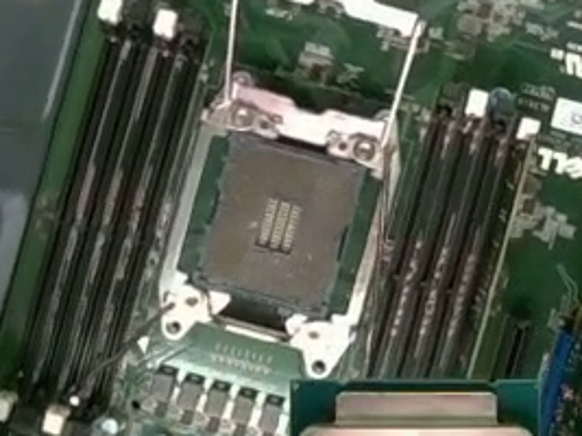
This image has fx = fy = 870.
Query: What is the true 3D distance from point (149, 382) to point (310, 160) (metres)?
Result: 0.102 metres
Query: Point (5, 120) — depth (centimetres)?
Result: 29.0 centimetres
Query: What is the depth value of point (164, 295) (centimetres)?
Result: 32.4 centimetres
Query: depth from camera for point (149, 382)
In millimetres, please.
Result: 329 millimetres
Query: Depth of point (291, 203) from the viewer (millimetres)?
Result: 321 millimetres
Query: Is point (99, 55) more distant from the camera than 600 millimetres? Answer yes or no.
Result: no
